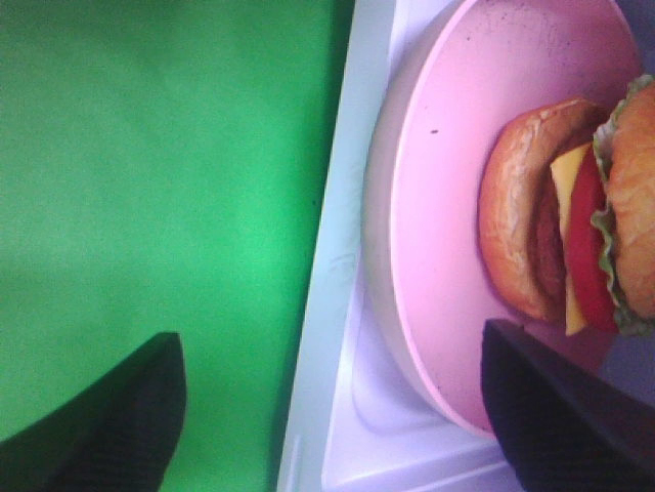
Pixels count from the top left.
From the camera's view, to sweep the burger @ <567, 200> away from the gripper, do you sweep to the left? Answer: no
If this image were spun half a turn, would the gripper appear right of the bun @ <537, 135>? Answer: yes
